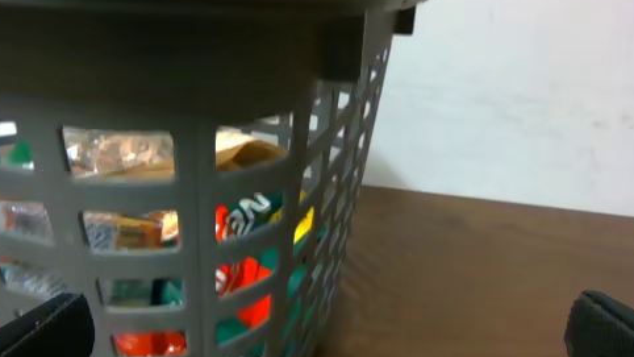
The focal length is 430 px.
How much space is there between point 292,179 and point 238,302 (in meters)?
0.045

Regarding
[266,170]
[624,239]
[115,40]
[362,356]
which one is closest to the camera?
[115,40]

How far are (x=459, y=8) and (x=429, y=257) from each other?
31.0 centimetres

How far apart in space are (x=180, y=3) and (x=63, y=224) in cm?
7.1

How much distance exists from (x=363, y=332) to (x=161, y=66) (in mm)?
328

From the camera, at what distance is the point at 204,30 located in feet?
0.294

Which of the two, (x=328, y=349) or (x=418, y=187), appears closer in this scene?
(x=328, y=349)

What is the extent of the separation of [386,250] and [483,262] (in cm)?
11.0

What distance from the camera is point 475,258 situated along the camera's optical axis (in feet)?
1.569

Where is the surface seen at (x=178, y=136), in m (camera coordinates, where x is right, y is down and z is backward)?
(-0.032, -0.010, -0.102)

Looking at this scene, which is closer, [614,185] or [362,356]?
[362,356]

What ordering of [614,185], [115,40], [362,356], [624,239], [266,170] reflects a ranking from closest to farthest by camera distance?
[115,40] < [266,170] < [362,356] < [624,239] < [614,185]

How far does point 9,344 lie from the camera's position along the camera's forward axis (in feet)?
0.240

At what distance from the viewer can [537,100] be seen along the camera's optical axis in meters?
0.554

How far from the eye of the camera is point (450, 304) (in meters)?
0.407

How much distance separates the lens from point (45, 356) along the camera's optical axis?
0.081 m

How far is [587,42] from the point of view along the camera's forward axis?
0.515 m

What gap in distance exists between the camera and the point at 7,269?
0.136 meters

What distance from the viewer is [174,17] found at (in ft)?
0.283

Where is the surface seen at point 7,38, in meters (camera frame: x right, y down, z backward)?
(-0.064, -0.029, -0.090)

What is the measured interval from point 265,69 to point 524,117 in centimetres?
55.2

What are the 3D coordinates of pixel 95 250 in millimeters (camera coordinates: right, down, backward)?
(-60, 20, -119)

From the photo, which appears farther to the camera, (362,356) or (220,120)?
(362,356)
